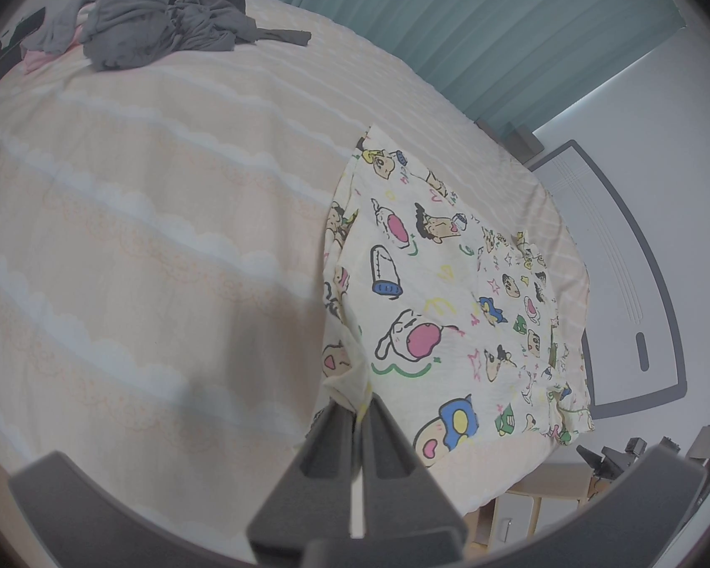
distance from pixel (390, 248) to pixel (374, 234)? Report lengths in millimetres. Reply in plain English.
Approximately 17mm.
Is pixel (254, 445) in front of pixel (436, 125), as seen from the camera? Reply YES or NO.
YES
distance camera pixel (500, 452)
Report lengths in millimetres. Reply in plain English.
Pixel (500, 452) sits about 172mm away.
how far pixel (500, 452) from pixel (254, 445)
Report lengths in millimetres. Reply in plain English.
Somewhere around 251mm.
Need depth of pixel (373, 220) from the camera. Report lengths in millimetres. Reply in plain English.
Estimated at 176mm.
